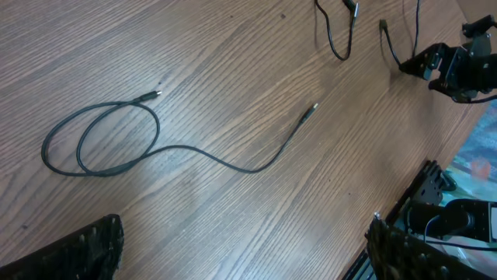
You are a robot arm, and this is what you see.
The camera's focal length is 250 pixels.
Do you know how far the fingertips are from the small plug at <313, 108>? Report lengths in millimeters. 417
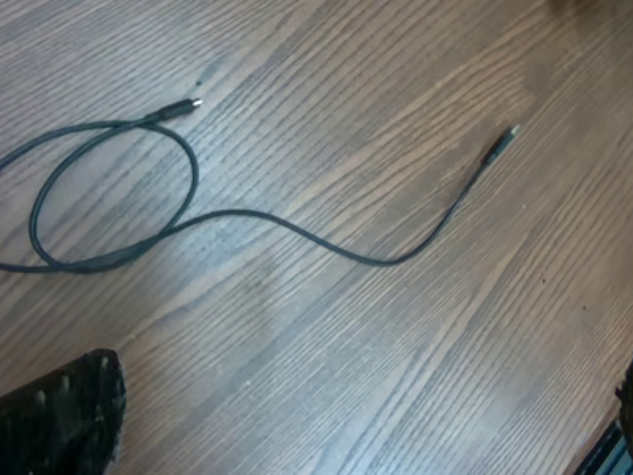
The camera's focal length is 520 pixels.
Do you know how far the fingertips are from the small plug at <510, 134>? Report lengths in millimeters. 417
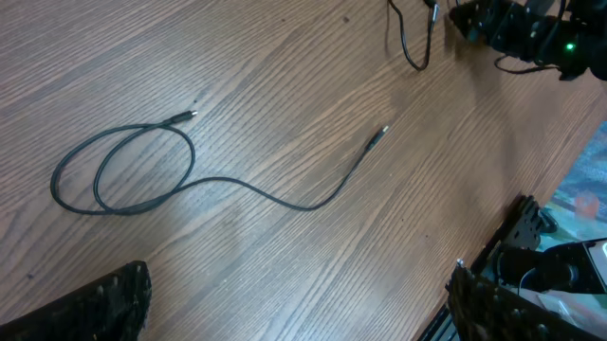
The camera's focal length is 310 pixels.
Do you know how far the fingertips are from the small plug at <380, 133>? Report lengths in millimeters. 415
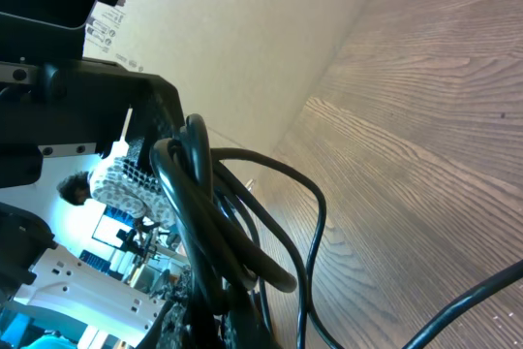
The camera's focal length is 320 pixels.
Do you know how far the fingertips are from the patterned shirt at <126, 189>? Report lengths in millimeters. 124
